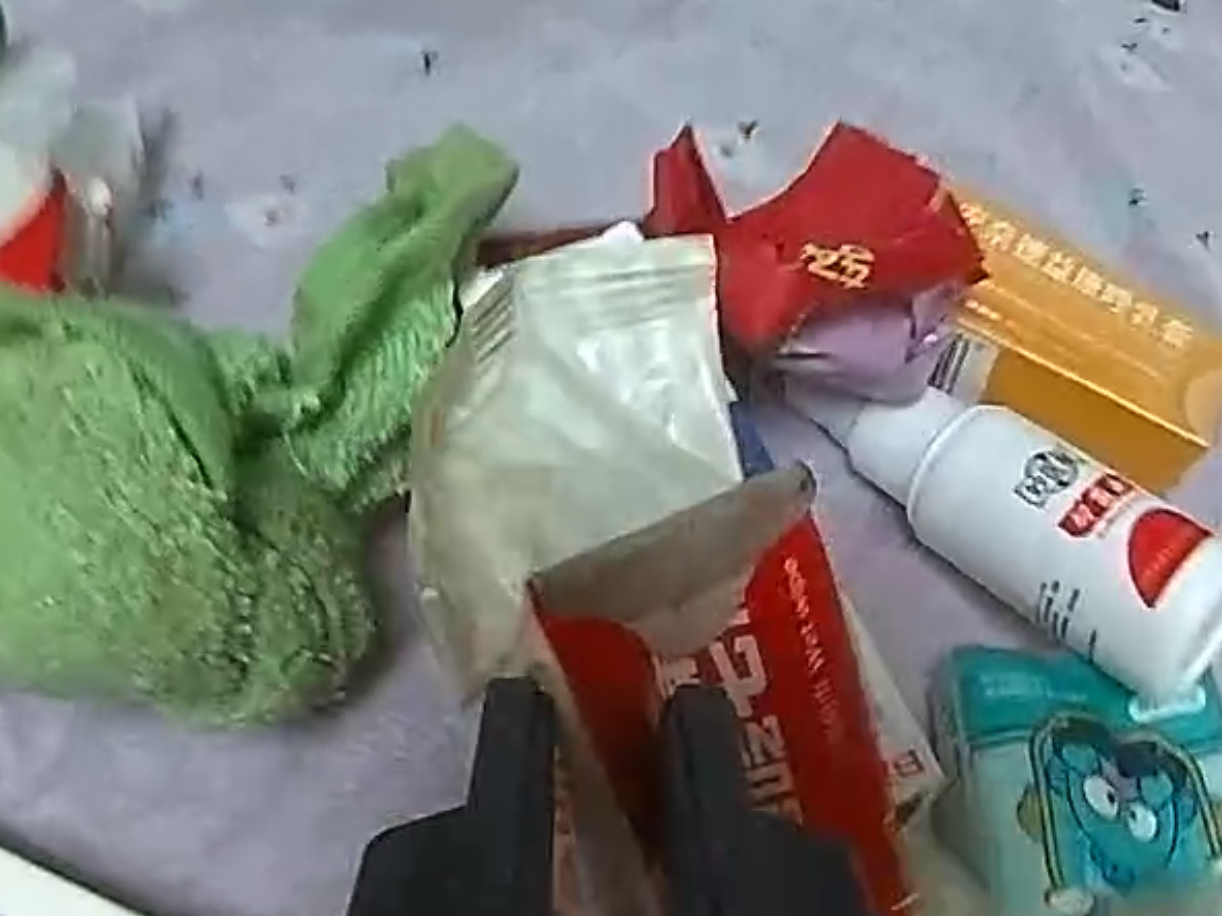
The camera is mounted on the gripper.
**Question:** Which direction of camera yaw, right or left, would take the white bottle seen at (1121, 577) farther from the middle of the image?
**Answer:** left

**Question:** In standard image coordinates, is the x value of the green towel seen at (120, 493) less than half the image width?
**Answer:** yes

